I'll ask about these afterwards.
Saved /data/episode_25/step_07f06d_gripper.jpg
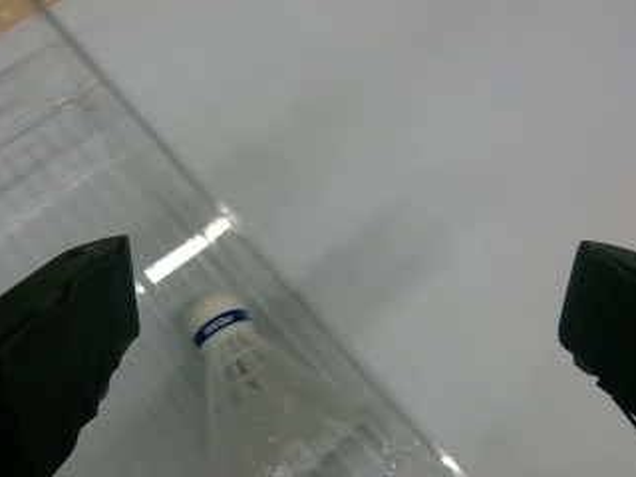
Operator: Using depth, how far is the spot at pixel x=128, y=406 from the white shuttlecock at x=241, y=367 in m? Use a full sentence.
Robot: As the crow flies, the spot at pixel x=128, y=406 to the white shuttlecock at x=241, y=367 is 0.051 m.
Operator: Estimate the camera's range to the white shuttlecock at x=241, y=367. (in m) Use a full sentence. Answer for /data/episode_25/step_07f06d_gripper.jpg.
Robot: The depth of the white shuttlecock at x=241, y=367 is 0.192 m.
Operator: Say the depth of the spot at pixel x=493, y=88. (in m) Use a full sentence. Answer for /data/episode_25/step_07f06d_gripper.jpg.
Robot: The depth of the spot at pixel x=493, y=88 is 0.258 m.
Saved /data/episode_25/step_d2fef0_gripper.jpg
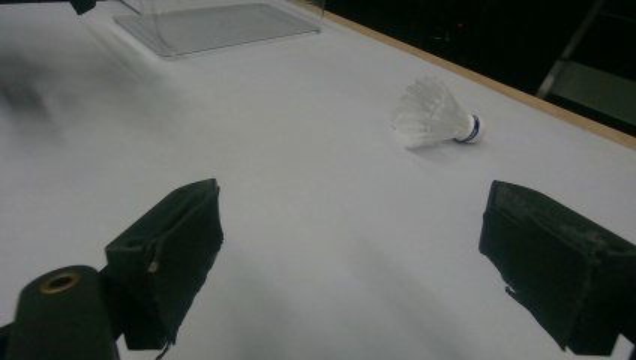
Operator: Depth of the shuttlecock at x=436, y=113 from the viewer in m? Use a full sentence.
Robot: The shuttlecock at x=436, y=113 sits 0.273 m from the camera.
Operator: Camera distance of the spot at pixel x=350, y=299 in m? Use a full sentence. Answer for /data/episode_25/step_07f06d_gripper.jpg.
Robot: The spot at pixel x=350, y=299 has a depth from the camera of 0.209 m.
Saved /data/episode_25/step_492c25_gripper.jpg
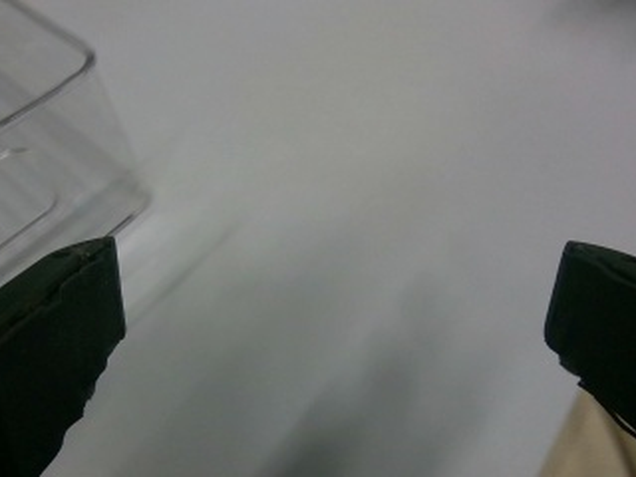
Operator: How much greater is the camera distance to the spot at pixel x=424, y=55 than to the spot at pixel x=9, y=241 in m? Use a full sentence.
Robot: The additional distance from the camera to the spot at pixel x=424, y=55, beyond the spot at pixel x=9, y=241, is 0.086 m.
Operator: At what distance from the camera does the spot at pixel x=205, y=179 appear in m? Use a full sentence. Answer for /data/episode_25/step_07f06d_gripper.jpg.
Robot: Seen from the camera, the spot at pixel x=205, y=179 lies at a depth of 0.221 m.
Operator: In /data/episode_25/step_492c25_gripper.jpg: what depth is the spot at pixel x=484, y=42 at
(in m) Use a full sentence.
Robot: The spot at pixel x=484, y=42 is at a depth of 0.280 m.
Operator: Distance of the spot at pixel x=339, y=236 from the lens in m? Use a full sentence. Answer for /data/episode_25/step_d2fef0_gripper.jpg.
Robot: Judging by eye, the spot at pixel x=339, y=236 is 0.206 m from the camera.
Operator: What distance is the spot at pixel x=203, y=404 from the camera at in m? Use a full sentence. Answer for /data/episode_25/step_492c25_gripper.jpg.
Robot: From where the picture was taken, the spot at pixel x=203, y=404 is about 0.159 m away.
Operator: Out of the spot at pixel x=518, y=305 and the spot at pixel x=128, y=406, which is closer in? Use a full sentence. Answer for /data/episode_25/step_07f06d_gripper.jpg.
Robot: Looking at the spot at pixel x=518, y=305 and the spot at pixel x=128, y=406, what sits nearer the lens is the spot at pixel x=128, y=406.
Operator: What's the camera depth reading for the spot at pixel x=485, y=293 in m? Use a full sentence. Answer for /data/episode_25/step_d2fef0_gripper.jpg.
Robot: The z-distance from the camera to the spot at pixel x=485, y=293 is 0.187 m.
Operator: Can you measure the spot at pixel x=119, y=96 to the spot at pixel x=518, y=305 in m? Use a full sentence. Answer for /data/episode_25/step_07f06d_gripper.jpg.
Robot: The estimated distance from the spot at pixel x=518, y=305 to the spot at pixel x=119, y=96 is 0.235 m.
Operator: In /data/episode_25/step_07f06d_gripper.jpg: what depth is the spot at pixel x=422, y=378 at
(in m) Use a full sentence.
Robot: The spot at pixel x=422, y=378 has a depth from the camera of 0.201 m.
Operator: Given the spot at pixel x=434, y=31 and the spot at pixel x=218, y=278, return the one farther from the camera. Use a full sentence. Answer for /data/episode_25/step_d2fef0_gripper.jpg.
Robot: Between the spot at pixel x=434, y=31 and the spot at pixel x=218, y=278, the more distant from the lens is the spot at pixel x=434, y=31.
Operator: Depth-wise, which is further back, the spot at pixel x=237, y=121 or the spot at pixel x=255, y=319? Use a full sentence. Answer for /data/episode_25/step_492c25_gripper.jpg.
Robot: Of the spot at pixel x=237, y=121 and the spot at pixel x=255, y=319, the one with the larger depth is the spot at pixel x=237, y=121.
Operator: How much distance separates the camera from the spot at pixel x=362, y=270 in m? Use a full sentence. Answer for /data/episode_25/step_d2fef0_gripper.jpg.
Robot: The camera is separated from the spot at pixel x=362, y=270 by 0.189 m.
